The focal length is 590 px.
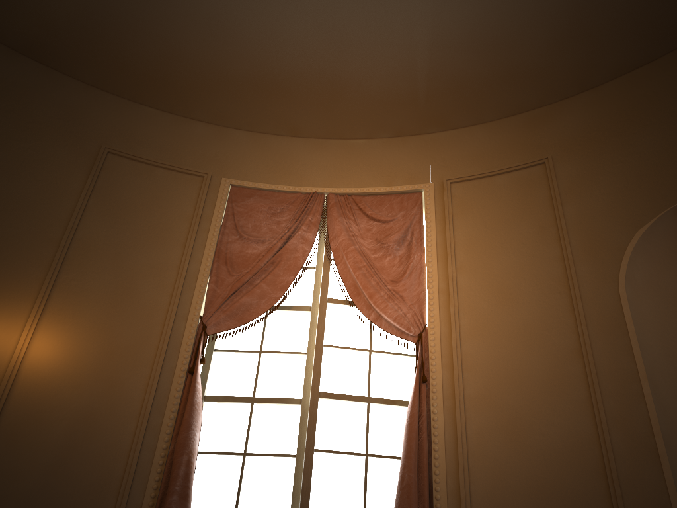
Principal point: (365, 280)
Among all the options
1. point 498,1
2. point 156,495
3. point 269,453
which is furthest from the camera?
point 498,1

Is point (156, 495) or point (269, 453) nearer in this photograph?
point (156, 495)

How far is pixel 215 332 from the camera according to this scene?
3.33 meters

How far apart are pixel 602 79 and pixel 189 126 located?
2811mm

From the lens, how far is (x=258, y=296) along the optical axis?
3.45 m

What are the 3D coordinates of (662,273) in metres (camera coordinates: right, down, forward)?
(1.63, -0.04, 3.23)

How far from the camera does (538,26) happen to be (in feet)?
11.5

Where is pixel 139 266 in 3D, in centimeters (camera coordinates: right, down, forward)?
(-132, -9, 343)

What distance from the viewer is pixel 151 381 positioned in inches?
121

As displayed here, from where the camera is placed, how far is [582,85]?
12.6ft

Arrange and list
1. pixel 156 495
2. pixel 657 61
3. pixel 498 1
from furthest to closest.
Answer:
pixel 657 61 > pixel 498 1 > pixel 156 495

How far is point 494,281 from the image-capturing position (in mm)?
3366

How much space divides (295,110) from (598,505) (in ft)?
10.0

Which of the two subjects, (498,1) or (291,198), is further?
(291,198)

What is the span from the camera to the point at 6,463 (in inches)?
105

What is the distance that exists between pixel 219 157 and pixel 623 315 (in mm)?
2761

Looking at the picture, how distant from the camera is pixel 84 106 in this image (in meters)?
3.87

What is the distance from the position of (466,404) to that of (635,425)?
78 cm

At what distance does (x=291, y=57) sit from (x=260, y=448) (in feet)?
7.89

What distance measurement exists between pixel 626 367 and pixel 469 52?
83.6 inches

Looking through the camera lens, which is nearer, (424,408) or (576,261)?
(424,408)

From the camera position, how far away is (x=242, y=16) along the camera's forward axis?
3530 mm

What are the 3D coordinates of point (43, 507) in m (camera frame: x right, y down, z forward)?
(-1.44, 1.02, 2.63)
